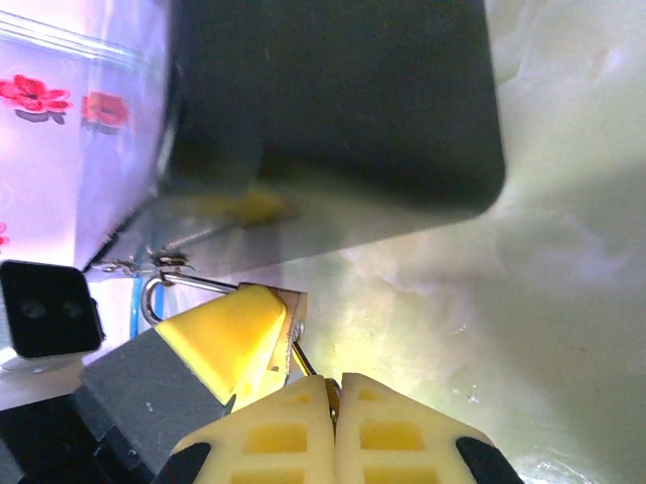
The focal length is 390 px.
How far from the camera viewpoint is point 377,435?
0.238 ft

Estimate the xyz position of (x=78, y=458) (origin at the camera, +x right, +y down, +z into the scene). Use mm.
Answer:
(-79, 69, 124)

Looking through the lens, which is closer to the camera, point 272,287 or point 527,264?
point 527,264

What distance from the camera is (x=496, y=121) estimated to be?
102 mm

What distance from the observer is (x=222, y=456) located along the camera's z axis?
0.060 meters

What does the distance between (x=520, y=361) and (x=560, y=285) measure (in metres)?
0.022

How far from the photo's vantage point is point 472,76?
0.318 ft

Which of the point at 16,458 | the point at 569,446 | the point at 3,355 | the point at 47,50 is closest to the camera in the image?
the point at 569,446

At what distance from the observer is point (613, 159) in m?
0.083

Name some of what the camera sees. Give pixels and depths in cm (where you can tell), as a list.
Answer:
- padlock (294, 316): 13.9 cm
- thin key (305, 361)

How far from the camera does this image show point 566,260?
0.090m

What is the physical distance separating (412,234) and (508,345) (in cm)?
4.5

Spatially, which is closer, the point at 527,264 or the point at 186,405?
the point at 527,264

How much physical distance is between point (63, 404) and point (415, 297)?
0.409ft

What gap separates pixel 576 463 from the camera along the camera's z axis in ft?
0.284

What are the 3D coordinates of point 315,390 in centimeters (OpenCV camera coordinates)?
(-0.2, 3.1, 8.2)

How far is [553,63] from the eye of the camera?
0.309 feet

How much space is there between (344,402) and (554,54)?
0.309ft
